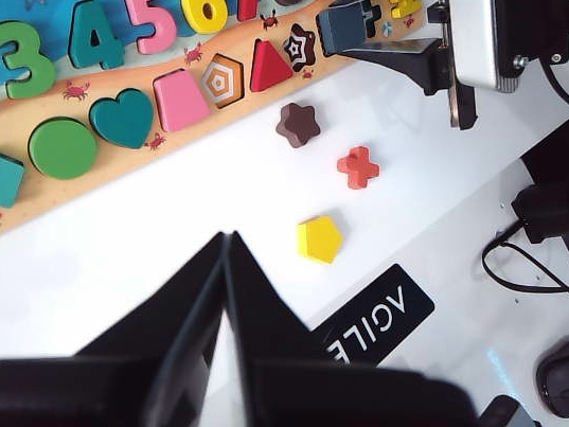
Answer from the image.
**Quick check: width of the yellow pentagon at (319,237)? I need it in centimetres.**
Approximately 3.4 centimetres.

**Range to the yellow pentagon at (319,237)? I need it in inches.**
13.0 inches.

